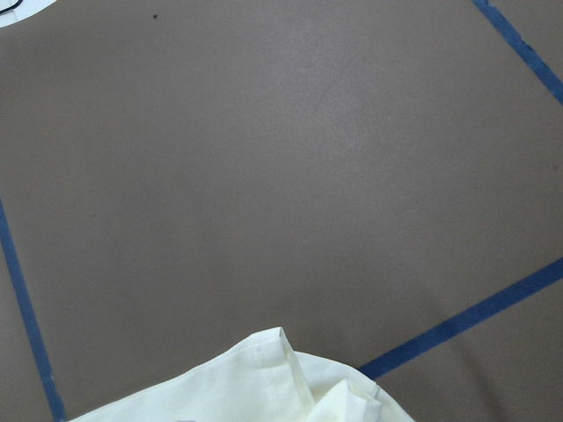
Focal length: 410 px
what is distance of point (x=366, y=293) to the camera
Measure in inches.
Answer:
Roughly 10.1 inches.
Which sits closer to the camera, point (x=473, y=160) or point (x=120, y=196), in this frame?
Answer:
Point (x=473, y=160).
How far into the scene is point (x=183, y=394), counting from the camera (inches)?
Answer:
Roughly 10.2 inches.
I want to know how far point (x=166, y=272) is from the camera. Measure in inches.
Answer:
Roughly 11.3 inches.
What's the distance to point (x=100, y=270) from the camera position (inches)?
Answer:
Roughly 11.7 inches.
Compute the depth of point (x=426, y=89) in camera coordinates. Measure in inches.
Answer:
Roughly 11.1 inches.
If you measured straight from point (x=473, y=160) to point (x=100, y=270) with a ruler, what would you get (inches)?
Answer:
Roughly 10.7 inches.
